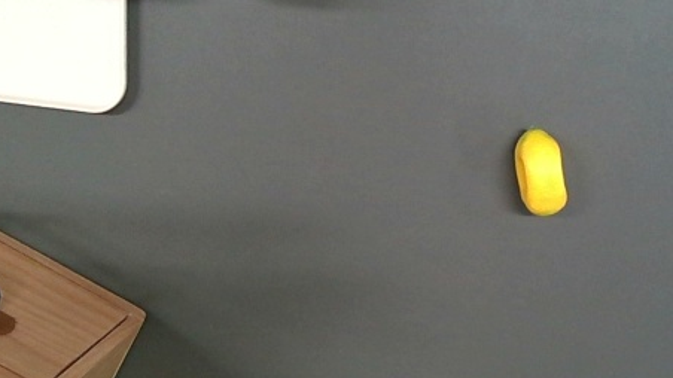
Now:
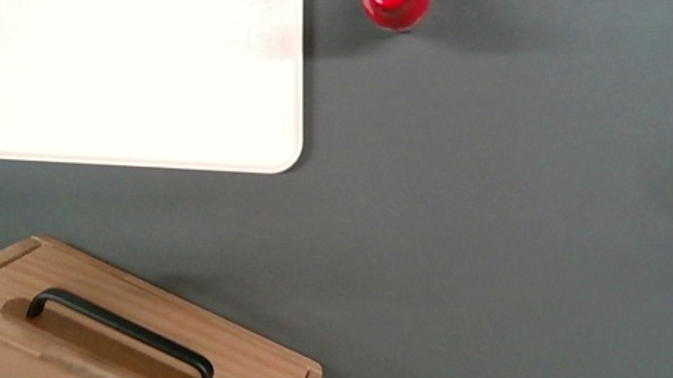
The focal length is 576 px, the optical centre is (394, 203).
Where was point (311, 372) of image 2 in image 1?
[131, 317]
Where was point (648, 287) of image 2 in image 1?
[467, 255]
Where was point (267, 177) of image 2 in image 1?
[92, 117]
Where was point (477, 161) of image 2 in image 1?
[297, 115]
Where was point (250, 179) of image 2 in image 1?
[78, 119]
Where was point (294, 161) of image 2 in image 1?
[117, 103]
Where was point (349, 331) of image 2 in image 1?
[174, 280]
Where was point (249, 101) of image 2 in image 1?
[76, 41]
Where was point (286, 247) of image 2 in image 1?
[112, 190]
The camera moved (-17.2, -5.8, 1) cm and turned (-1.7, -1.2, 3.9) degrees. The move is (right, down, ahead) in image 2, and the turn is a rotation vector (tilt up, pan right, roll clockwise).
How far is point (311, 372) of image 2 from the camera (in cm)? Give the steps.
Same point in image 1: (131, 317)
Lens distortion: small
Corrected for the turn = (131, 317) rotated by (1.7, 1.2, -3.9) degrees = (155, 315)
Parallax in x = 155 - 311 = -156 px
Pixels from centre = 155 - 394 = -239 px
Depth = (focal length · move right - pixels from centre · move ahead) / parallax = (576 · (-17.2) - (-239) · 1) / (-156) = (-9907.2 - (-239)) / (-156) = -9668.2 / (-156) = 62.0 cm
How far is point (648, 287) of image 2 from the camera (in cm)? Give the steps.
Same point in image 1: (467, 255)
Lens distortion: small
Corrected for the turn = (467, 255) rotated by (1.7, 1.2, -3.9) degrees = (482, 232)
Parallax in x = 482 - 648 = -166 px
Pixels from centre = 482 - 394 = 88 px
Depth = (focal length · move right - pixels from centre · move ahead) / parallax = (576 · (-17.2) - 88 · 1) / (-166) = (-9907.2 - 88) / (-166) = -9995.2 / (-166) = 60.2 cm
